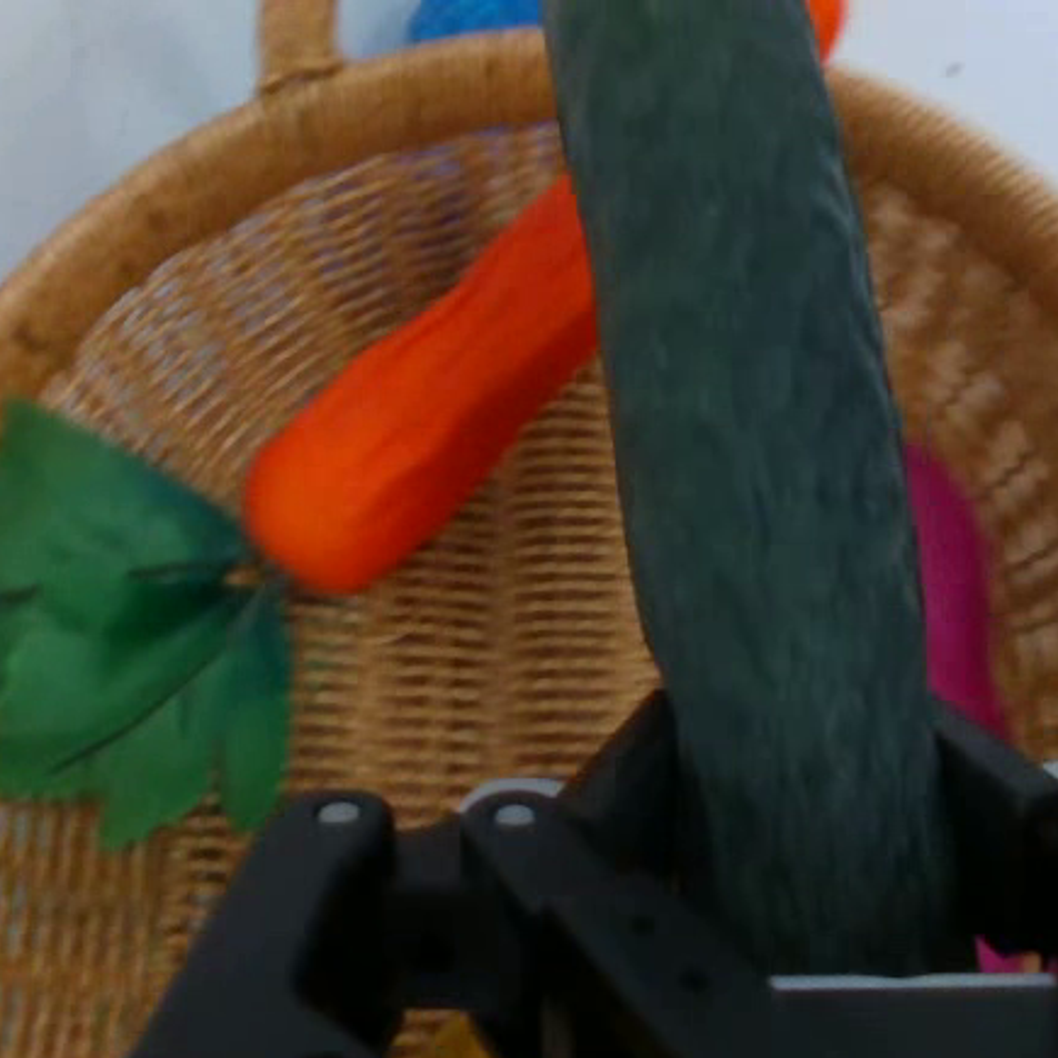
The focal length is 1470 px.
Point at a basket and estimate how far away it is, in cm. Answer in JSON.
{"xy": [6, 366], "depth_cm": 32.8}
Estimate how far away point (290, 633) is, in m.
0.349
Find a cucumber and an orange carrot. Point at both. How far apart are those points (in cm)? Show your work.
Cucumber: pixel (733, 439), depth ≈ 16.0 cm
Orange carrot: pixel (441, 402), depth ≈ 32.9 cm
Difference in the image plane ≈ 5.0 cm
Depth difference = 32.9 - 16.0 = 16.9 cm
Total distance = √(difference in the image plane² + depth difference²) = √(5.0² + 16.9²) = 17.6 cm
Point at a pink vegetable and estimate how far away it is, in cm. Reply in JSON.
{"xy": [954, 599], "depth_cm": 29.8}
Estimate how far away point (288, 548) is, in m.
0.331
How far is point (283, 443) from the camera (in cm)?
33.0
